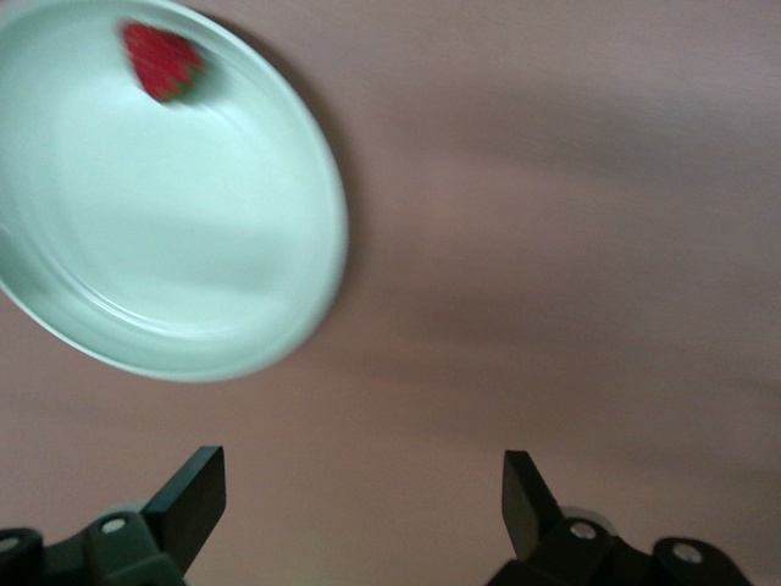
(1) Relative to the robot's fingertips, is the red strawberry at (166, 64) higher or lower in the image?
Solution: higher
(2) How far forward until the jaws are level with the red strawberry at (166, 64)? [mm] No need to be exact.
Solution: 55 millimeters
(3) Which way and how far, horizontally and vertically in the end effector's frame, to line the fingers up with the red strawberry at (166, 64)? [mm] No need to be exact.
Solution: 90 millimeters to the left and 161 millimeters up
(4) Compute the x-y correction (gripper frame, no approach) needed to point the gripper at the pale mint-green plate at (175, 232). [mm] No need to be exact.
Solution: 113 millimeters to the left and 90 millimeters up
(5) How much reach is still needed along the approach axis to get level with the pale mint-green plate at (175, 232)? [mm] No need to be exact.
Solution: 108 millimeters
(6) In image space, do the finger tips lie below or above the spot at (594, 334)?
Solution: below
